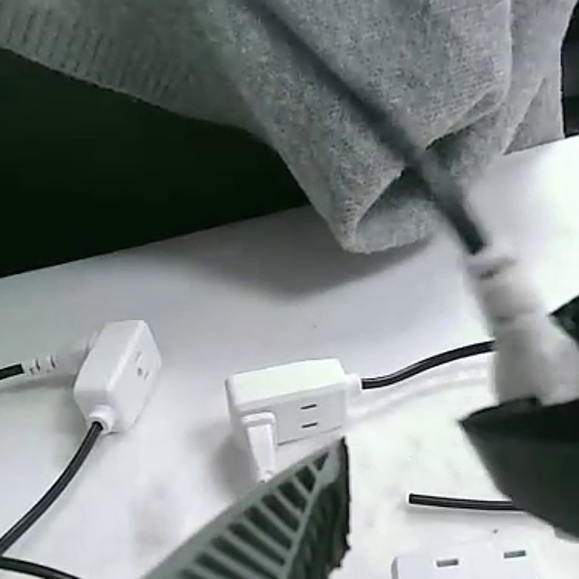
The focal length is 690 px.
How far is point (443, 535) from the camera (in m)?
0.226
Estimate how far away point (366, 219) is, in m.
0.326
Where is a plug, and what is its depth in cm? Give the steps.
Location: (121, 368)
Edge pixels: (94, 420), (146, 323)
Apparent span = √((146 − 94)² + (420 − 323)²) = 110 px
Actual span ≈ 4.4 cm
Depth = focal length × actual span ÷ apparent span = 690 × 4.4 ÷ 110 = 27.6 cm
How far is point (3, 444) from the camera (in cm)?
25.9
